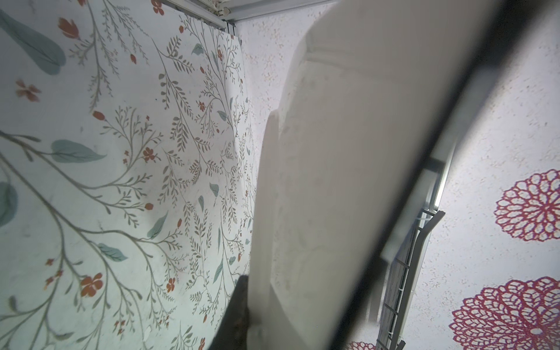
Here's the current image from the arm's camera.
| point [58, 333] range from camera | 5.0 inches. |
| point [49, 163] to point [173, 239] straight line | 5.2 inches. |
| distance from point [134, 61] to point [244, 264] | 15.6 inches. |
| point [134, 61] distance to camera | 7.0 inches. |
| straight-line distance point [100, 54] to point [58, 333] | 7.2 inches. |
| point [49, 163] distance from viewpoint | 4.8 inches. |
